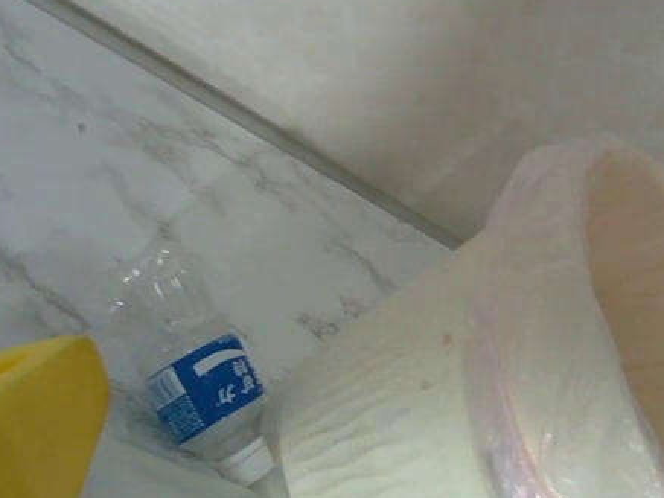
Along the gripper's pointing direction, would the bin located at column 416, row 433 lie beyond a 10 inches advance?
No

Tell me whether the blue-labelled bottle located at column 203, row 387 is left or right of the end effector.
Left

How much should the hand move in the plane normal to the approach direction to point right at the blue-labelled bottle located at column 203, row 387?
Left by 0.123 metres; down by 0.212 metres

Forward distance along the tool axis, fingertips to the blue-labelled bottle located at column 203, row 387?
0.183 metres

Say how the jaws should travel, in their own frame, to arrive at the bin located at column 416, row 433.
Right by 0.006 metres; down by 0.175 metres; forward by 0.125 metres

